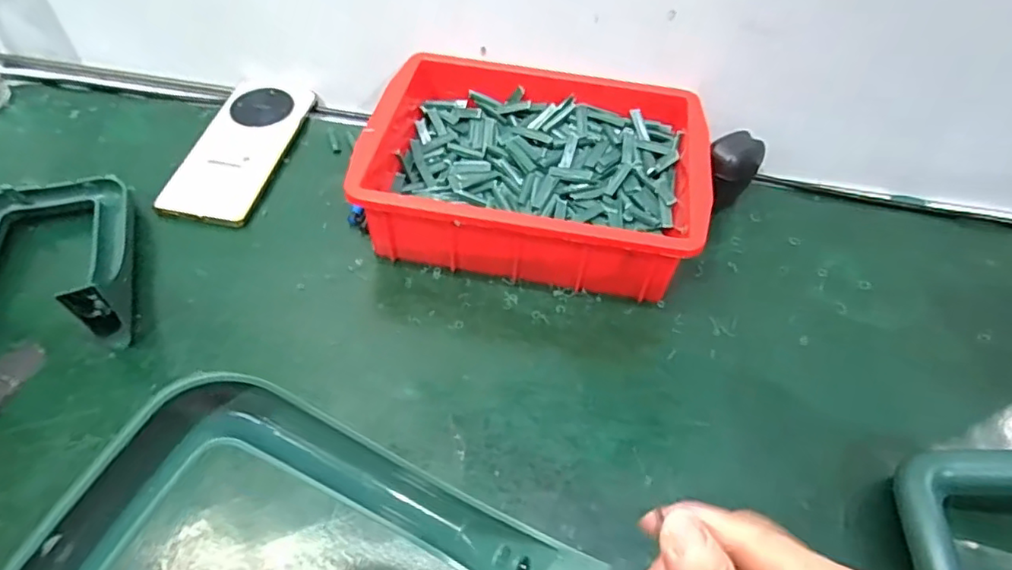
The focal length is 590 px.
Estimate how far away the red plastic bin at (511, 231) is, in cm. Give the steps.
Edges: (354, 145), (712, 203)
Physical size: about 28.7 cm
Apparent size = sqrt((712 - 354)^2 + (203 - 145)^2) = 363 px
Depth = focal length * physical size / apparent size = 590 * 28.7 / 363 = 46.6 cm
